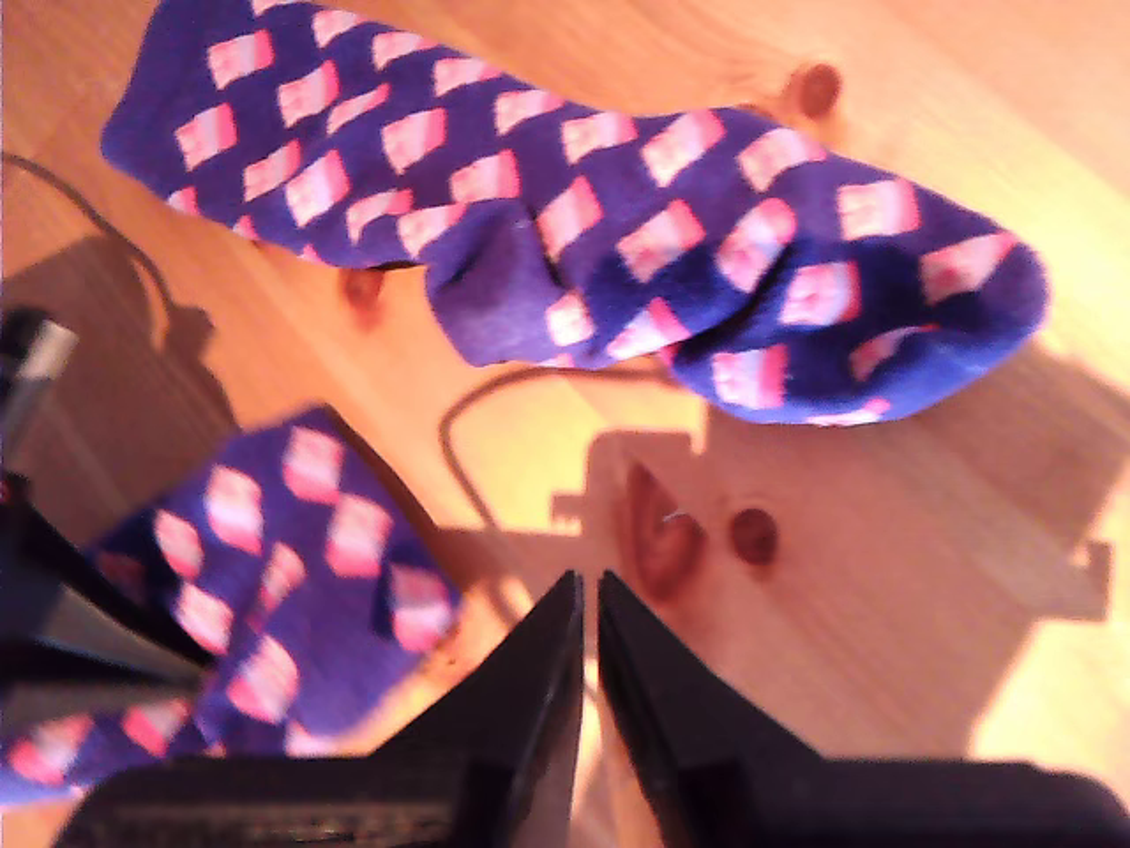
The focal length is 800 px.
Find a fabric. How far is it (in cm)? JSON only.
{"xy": [806, 287], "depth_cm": 19.4}
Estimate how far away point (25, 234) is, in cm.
30.8
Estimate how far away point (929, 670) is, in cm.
21.2
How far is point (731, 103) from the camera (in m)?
0.242
